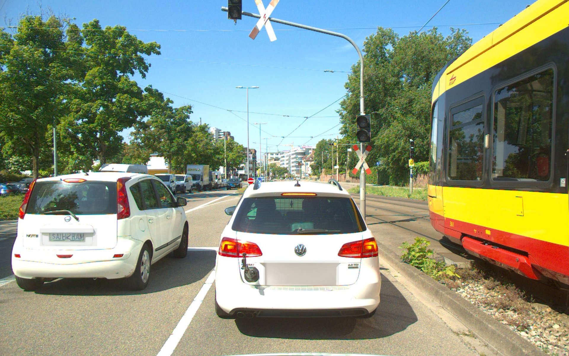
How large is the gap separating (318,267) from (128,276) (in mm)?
2776

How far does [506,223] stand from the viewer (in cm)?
617

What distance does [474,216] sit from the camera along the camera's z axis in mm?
7196

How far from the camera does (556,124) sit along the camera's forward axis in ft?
16.7

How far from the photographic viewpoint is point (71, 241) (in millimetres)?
5669

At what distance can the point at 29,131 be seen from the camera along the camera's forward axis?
2286 cm

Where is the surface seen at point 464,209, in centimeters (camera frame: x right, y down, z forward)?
(276, 52, 755)

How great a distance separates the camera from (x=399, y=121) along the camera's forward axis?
51993 mm

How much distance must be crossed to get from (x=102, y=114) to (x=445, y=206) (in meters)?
28.5

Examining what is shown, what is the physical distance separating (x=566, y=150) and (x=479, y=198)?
218 cm

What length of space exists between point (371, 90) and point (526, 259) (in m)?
52.3

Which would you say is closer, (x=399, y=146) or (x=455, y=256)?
(x=455, y=256)

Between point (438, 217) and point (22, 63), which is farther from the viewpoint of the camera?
point (22, 63)

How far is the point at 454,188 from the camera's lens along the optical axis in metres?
7.89

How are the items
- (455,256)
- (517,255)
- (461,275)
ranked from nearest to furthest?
(517,255) < (461,275) < (455,256)

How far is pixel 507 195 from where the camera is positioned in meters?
6.08

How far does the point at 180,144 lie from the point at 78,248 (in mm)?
49613

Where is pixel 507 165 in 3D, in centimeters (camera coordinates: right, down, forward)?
(277, -12, 606)

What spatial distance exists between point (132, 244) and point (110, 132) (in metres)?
29.4

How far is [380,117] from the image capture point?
5775 cm

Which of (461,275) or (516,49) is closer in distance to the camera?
(516,49)

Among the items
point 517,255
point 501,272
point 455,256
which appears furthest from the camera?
point 455,256

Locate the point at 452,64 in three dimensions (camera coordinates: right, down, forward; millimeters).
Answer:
(2795, -1797, 8197)
